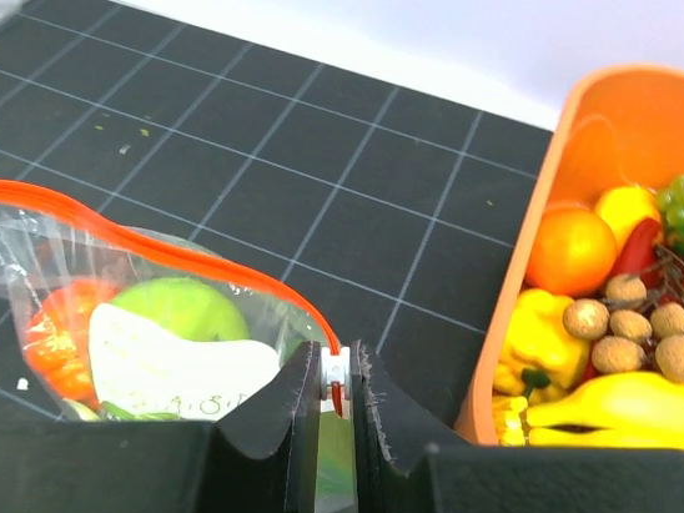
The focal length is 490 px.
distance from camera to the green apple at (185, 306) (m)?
The depth is 0.204m.
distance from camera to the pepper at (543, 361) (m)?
The depth is 0.334m.
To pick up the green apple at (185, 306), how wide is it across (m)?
It measures about 0.024m.
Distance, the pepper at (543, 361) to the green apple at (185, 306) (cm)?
~24.5cm
